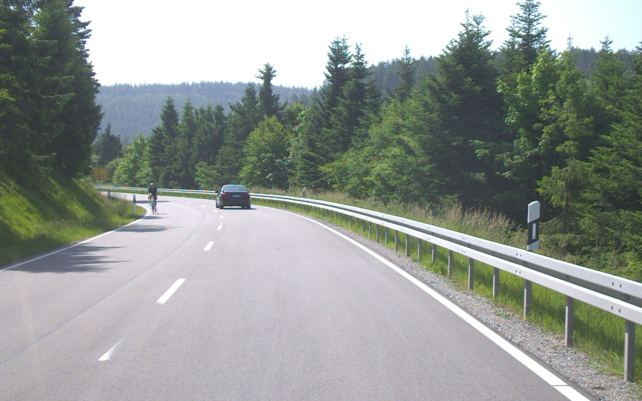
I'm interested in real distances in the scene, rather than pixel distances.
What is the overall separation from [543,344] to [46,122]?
40845mm

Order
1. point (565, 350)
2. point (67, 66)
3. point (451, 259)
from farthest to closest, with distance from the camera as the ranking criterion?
1. point (67, 66)
2. point (451, 259)
3. point (565, 350)

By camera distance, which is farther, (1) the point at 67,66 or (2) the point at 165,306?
(1) the point at 67,66

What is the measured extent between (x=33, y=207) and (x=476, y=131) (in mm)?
20146

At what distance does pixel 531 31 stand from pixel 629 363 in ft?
164

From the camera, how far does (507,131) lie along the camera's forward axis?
50.4 meters

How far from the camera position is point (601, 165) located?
44.0 meters

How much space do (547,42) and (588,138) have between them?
574cm

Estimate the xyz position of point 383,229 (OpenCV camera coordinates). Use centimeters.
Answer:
(178, 83, 3353)

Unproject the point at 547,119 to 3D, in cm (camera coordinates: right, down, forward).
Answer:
(989, -352, 5191)

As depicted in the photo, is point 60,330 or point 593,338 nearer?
point 593,338

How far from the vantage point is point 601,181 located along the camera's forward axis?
4426 centimetres

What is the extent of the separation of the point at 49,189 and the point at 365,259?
26763 mm

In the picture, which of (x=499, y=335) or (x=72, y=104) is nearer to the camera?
(x=499, y=335)

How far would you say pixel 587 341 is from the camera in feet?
37.5

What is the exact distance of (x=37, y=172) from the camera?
47.6m

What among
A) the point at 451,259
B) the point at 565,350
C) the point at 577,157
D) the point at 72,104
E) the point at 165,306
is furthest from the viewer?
the point at 72,104

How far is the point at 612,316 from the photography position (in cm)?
1036

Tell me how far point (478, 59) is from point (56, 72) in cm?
1812

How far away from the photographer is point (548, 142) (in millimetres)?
50251

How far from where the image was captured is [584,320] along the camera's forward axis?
1209 cm

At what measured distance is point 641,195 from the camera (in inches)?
1487

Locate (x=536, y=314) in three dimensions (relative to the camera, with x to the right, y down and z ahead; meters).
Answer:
(2.42, 1.27, 13.36)
